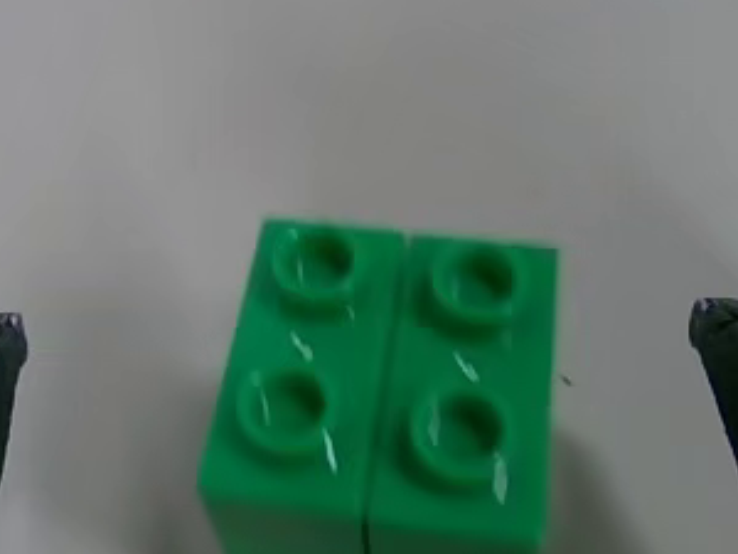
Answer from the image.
**How far is the surface at (138,471) away from the surface at (392,520)?
1. 0.9 inches 2. 1.8 inches**
2

**how far the surface at (690,230) from the small green studded plastic block at pixel (392,427)
1. 6.6 inches 2. 2.6 inches 3. 10.6 inches 4. 4.2 inches**
2

**how far away is the small green studded plastic block at pixel (392,427) from the camera in this shot
1. 0.8 inches 2. 7.5 inches 3. 1.7 inches 4. 3.6 inches**
4

**Estimate depth: the surface at (690,230).
1. 5.4 inches 2. 3.2 inches 3. 9.0 inches 4. 1.9 inches**
1

**How far does the surface at (348,417) lie from the point of view of this shot?
1. 5.8 inches 2. 3.6 inches 3. 9.5 inches**
2

**What's the z-distance of the surface at (138,471) from the camera?
1. 0.5 inches 2. 2.2 inches 3. 1.0 inches 4. 4.7 inches**
4

